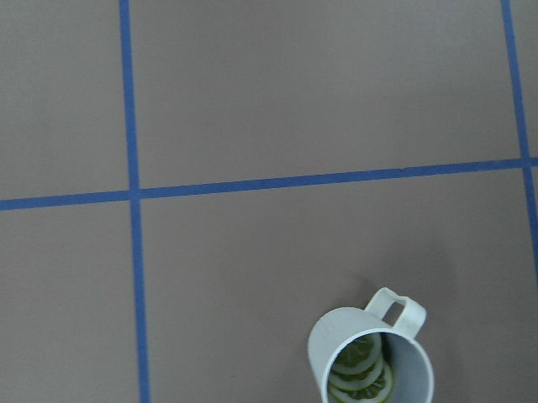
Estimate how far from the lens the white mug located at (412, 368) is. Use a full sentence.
From the viewpoint of this photo, the white mug located at (412, 368) is 12.5 in away.

